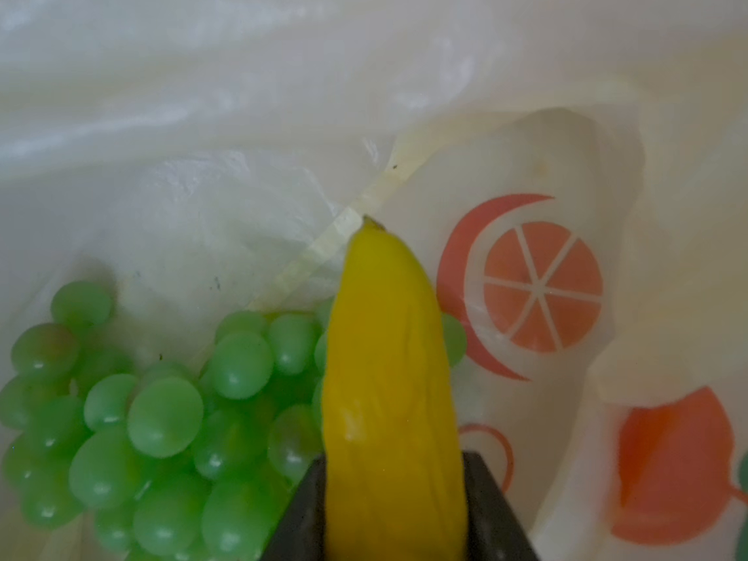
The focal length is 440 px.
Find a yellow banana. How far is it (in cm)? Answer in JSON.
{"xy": [396, 518], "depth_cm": 6.8}
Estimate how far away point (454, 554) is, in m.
0.07
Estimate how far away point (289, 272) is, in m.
0.17
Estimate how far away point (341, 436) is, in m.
0.07
